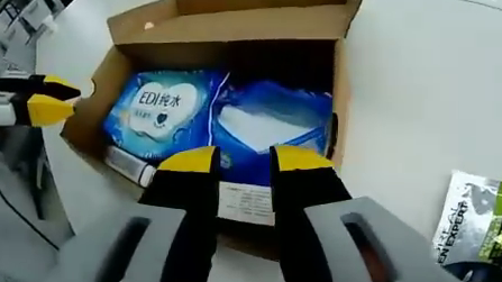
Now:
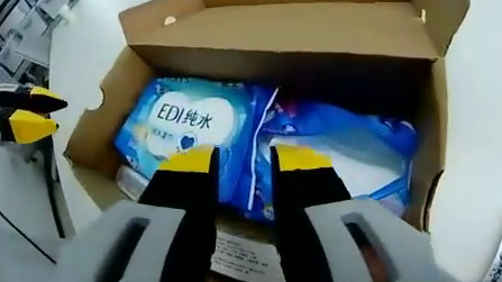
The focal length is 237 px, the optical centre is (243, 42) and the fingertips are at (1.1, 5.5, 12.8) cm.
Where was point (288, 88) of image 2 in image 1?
[237, 72]
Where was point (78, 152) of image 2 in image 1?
[72, 134]
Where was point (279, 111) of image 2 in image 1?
[231, 90]
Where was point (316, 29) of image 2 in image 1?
[258, 27]
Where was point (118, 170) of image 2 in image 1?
[106, 149]
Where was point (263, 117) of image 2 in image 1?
[217, 93]
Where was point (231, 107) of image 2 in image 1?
[195, 89]
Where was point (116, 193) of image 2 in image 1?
[104, 168]
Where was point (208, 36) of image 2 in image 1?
[178, 34]
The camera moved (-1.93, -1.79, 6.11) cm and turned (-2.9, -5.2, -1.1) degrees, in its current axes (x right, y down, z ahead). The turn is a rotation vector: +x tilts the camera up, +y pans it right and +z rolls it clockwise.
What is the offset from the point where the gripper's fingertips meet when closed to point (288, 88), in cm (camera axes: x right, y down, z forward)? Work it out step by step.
Same point in image 1: (237, 72)
Lens distortion: small
Without the rotation = (237, 72) rotated by (2.9, 5.2, 1.1) degrees = (258, 60)
Disparity in x = 258 - 288 = -30 px
Pixels from centre = 258 - 243 = 15 px
Depth = (focal length * move right - pixels from centre * move ahead) / disparity = (237 * (-1.93) - 15 * 6.11) / (-30) = (-457.41 - 91.65) / (-30) = -549.06 / (-30) = 18.3 cm
Right of the camera = (x - centre x) * depth / focal length = (288 - 243) * 18.3 / 237 = 3.5 cm
Down from the camera = (y - centre y) * depth / focal length = (88 - 42) * 18.3 / 237 = 3.6 cm
Offset = (right, down, depth) - fingertips = (3.5, 3.6, 18.3) - (1.1, 5.5, 12.8) = (2.4, -1.9, 5.5) cm
Between the fingers? no
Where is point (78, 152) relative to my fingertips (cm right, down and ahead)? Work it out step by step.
Same point in image 1: (72, 134)
Lens distortion: too large to triangulate
Depth ~ 18.4 cm
Right of the camera ~ -17.4 cm
Down from the camera ~ 11.5 cm
Offset = (right, down, depth) - fingertips = (-17.4, 11.5, 18.4) - (1.1, 5.5, 12.8) = (-18.5, 6.0, 5.6) cm
Between the fingers? no
